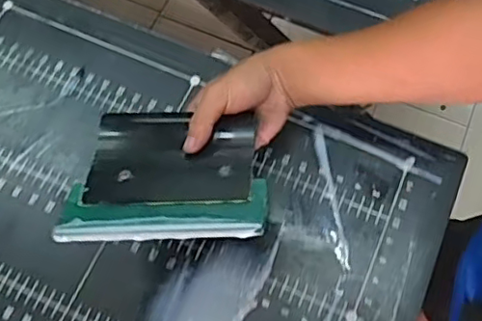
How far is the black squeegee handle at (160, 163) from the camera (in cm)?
51.8
